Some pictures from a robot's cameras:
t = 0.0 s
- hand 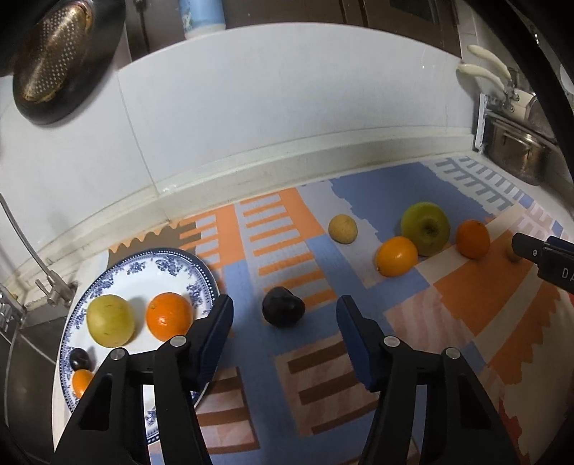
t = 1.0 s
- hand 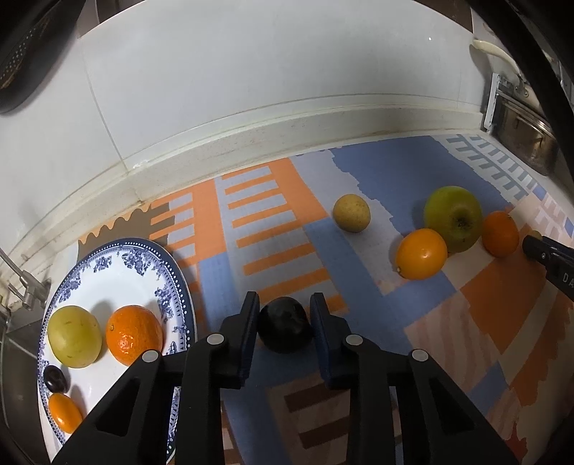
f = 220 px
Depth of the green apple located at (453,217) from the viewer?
About 113 millimeters.
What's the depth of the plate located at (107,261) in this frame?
About 163 millimeters.
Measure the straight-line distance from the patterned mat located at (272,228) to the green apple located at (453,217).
About 135 millimeters.
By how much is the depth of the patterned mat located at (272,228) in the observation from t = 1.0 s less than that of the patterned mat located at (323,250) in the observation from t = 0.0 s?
31 millimeters.
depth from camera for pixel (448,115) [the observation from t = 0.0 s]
About 323 millimeters.
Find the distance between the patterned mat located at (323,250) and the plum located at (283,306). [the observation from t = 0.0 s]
About 81 millimeters.
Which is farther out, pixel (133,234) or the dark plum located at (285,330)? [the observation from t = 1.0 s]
Pixel (133,234).
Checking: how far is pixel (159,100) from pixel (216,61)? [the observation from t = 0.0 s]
About 87 millimeters.
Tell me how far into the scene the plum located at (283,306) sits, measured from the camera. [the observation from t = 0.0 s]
About 143 millimeters.
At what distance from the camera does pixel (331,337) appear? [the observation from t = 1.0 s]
About 81 millimeters.
